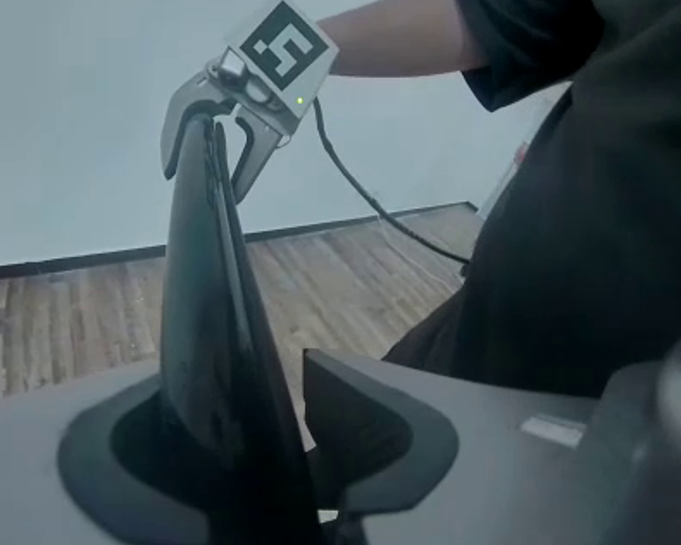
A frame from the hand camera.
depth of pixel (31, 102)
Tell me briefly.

30.9 cm, roughly.

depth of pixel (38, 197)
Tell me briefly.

49.9 cm, roughly.

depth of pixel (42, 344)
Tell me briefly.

54.8 cm, roughly.

